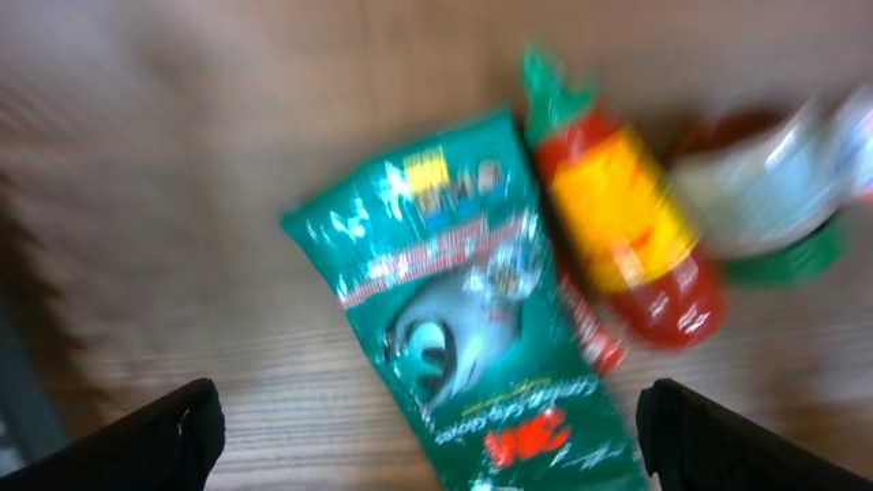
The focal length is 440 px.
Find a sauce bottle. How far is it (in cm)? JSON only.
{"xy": [652, 273], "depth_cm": 23.1}
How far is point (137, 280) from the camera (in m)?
0.279
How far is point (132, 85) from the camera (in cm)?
24.8
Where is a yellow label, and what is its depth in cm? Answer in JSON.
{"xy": [634, 239], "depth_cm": 22.9}
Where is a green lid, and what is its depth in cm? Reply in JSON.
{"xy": [559, 102], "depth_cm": 22.8}
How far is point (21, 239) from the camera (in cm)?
26.8
